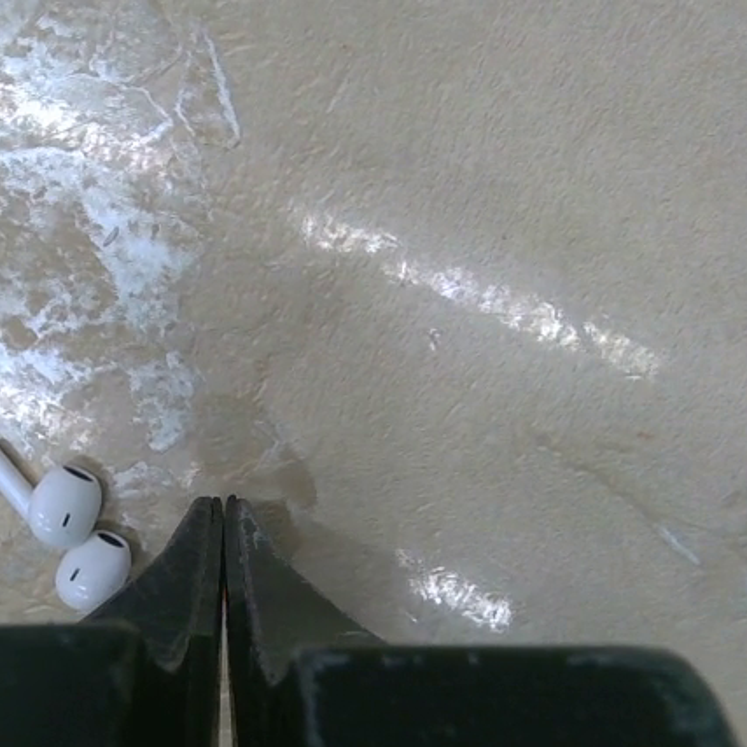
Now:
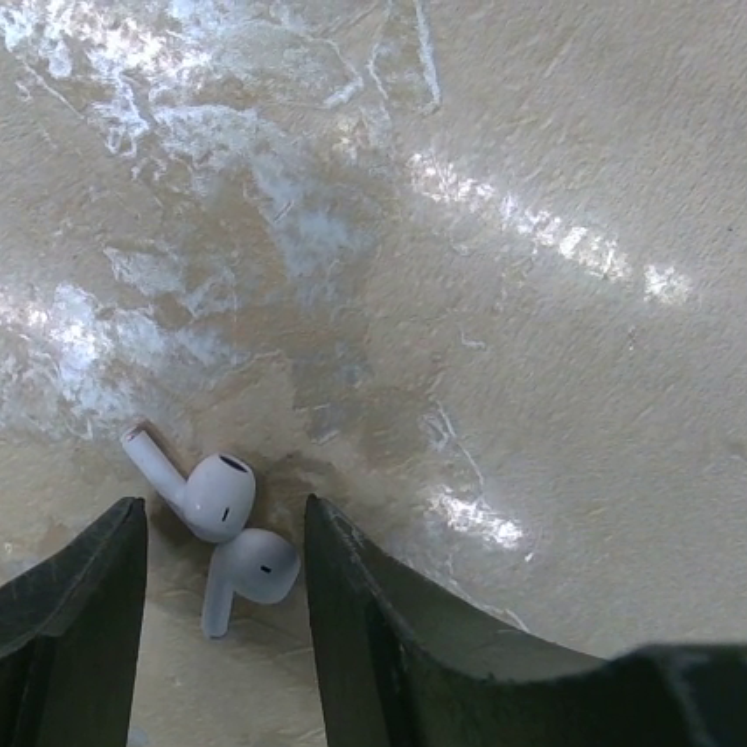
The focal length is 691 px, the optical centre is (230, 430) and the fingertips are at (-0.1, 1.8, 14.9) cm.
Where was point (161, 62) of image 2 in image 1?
out of view
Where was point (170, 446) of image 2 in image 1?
[23, 461]
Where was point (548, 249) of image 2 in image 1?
[348, 261]
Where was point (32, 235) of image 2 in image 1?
out of view
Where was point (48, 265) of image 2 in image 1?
out of view
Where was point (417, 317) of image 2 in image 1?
[238, 329]
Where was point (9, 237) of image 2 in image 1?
out of view
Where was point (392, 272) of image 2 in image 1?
[212, 288]
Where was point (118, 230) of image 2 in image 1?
out of view
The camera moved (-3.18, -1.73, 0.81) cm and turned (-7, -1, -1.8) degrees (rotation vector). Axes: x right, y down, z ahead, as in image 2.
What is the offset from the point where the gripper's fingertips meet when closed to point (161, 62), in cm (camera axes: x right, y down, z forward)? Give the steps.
Match in image 1: out of view, so can't triangulate
Depth ≈ 13.0 cm
Right of the camera = (x - centre x) · depth / focal length = (161 - 230) · 13.0 / 691 = -1.3 cm
Down from the camera = (y - centre y) · depth / focal length = (62 - 430) · 13.0 / 691 = -6.9 cm
From the fingertips = (right, down, depth) - fingertips = (-1.3, -6.9, 13.0) - (-0.1, 1.8, 14.9) = (-1.2, -8.7, -1.9) cm
If I closed now, would that point be between the fingertips? no
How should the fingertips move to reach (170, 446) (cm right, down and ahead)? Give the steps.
Match in image 1: (23, 461)
Lens distortion: small
Corrected for the turn = (23, 461) rotated by (7, 1, 1.8) degrees = (36, 370)
Parallax in x = 36 - 170 = -134 px
Pixels from centre = 36 - 230 = -194 px
Depth = (focal length · move right - pixels from centre · move ahead) / parallax = (691 · (-3.18) - (-194) · 0.81) / (-134) = (-2197.38 - (-157.14)) / (-134) = -2040.24 / (-134) = 15.2 cm
Right of the camera = (x - centre x) · depth / focal length = (170 - 230) · 15.2 / 691 = -1.3 cm
Down from the camera = (y - centre y) · depth / focal length = (446 - 430) · 15.2 / 691 = 0.4 cm
From the fingertips = (right, down, depth) - fingertips = (-1.3, 0.4, 15.2) - (-0.1, 1.8, 14.9) = (-1.2, -1.4, 0.3) cm
If I closed now, would that point be between the fingertips? maybe
